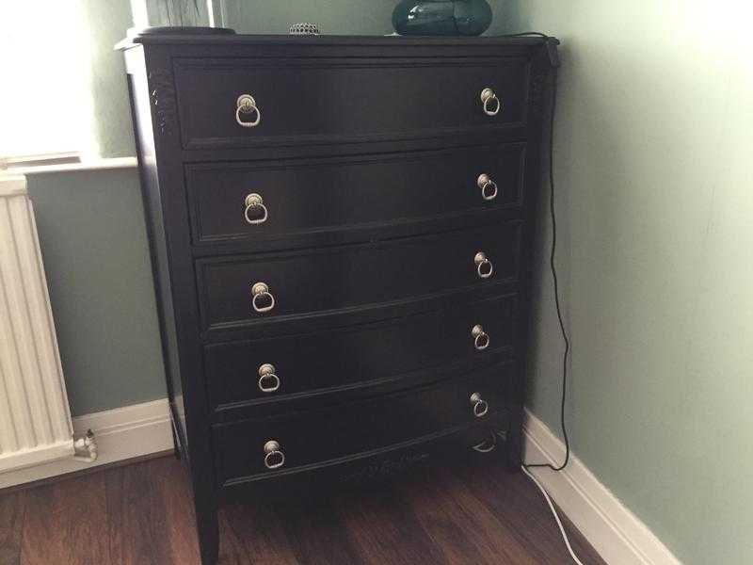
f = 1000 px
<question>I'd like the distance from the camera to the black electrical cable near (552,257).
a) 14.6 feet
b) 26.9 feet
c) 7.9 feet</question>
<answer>c</answer>
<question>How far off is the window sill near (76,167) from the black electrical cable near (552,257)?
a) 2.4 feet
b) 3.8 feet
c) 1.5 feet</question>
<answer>b</answer>
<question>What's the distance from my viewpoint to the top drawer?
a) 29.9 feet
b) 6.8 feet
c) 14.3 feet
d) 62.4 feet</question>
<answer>b</answer>
